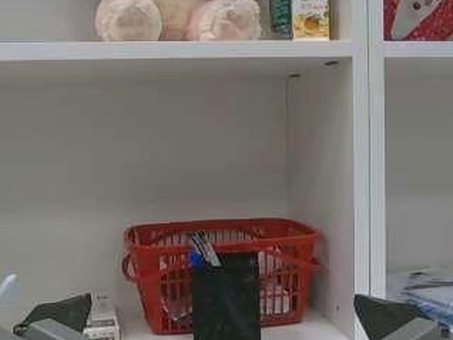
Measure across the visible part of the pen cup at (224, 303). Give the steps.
Real size ≈ 6.7 cm
Edge pixels: (192, 304), (258, 302)
Size in the image = sqrt((258 - 192)^2 + (304 - 302)^2) = 66 px
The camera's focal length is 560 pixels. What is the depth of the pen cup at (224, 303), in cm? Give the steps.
Distance from the camera = focal length * real size / size in the image = 560 * 6.7 / 66 = 56.8 cm
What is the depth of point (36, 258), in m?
0.816
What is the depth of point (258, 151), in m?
0.858
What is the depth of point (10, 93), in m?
0.796
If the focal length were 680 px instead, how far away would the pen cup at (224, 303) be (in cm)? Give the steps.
Distance from the camera = focal length * real size / size in the image = 680 * 6.7 / 66 = 69.0 cm
